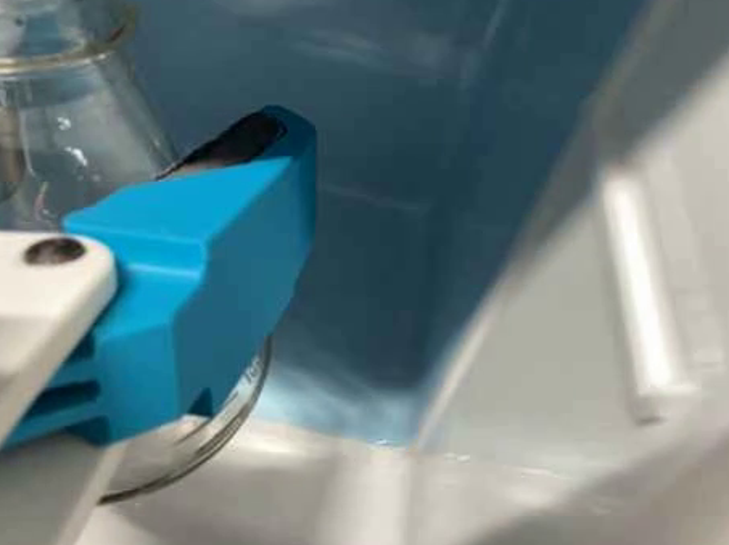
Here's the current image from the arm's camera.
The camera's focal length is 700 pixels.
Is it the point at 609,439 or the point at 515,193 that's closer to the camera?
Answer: the point at 609,439
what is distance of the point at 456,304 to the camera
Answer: 24.0 cm
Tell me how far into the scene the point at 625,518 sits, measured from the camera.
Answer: 10.5 cm
